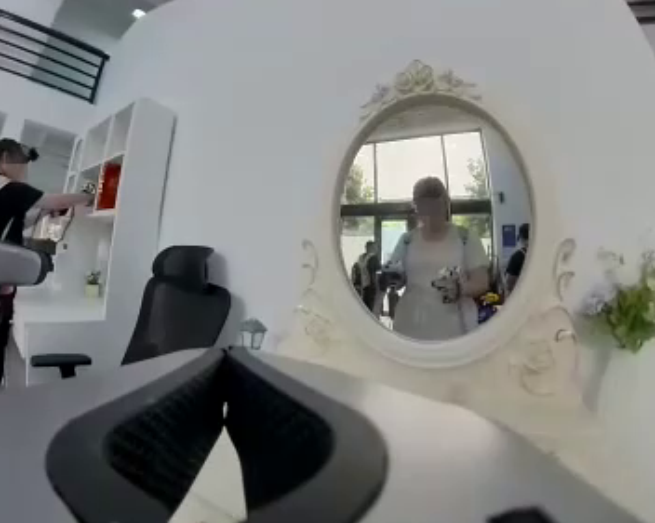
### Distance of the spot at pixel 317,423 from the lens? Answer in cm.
7.4cm.

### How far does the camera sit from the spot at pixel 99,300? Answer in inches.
51.6in.

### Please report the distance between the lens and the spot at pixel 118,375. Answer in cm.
7.3cm.

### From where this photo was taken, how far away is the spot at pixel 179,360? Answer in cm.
9.2cm.

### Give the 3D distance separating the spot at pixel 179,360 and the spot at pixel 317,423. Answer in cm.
5.4cm.

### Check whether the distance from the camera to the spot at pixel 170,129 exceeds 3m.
No.

